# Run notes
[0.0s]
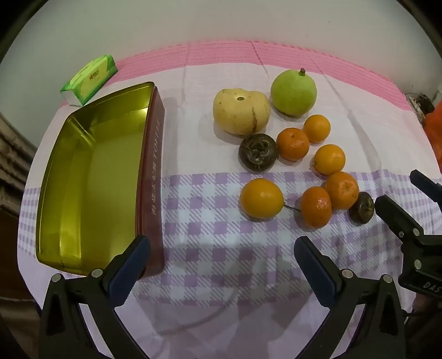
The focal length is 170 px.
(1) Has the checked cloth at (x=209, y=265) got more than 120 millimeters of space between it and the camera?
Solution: yes
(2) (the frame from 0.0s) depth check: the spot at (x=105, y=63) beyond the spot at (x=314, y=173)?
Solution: yes
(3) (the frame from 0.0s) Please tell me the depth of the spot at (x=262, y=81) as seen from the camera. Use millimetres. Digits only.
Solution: 247
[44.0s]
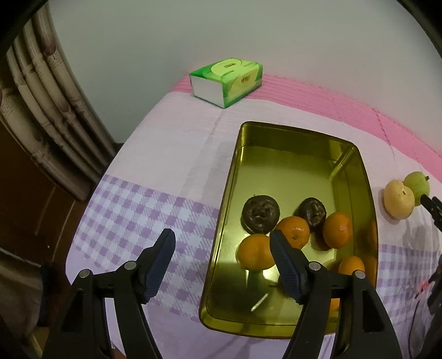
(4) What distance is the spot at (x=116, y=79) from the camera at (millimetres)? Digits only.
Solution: 485
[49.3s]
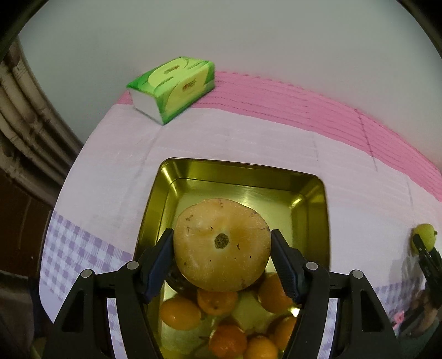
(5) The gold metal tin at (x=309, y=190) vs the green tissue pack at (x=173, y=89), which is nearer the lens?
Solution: gold metal tin
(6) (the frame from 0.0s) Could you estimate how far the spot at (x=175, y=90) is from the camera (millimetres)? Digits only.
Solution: 244
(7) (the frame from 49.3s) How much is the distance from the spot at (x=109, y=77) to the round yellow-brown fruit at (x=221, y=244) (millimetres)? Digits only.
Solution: 567
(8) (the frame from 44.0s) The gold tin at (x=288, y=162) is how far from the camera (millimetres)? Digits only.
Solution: 229
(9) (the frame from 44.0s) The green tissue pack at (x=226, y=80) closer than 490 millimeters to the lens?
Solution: yes
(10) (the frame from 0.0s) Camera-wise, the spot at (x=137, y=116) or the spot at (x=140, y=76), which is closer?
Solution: spot at (x=137, y=116)
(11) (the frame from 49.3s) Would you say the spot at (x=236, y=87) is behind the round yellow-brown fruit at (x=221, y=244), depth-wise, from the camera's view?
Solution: yes
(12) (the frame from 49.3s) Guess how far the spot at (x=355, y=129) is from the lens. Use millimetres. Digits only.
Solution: 264
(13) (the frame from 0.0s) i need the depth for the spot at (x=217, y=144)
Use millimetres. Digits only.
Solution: 198
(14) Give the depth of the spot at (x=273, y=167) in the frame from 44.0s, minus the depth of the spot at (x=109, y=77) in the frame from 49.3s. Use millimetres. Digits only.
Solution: -128
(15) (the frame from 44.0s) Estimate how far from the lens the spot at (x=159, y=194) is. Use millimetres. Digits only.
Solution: 218
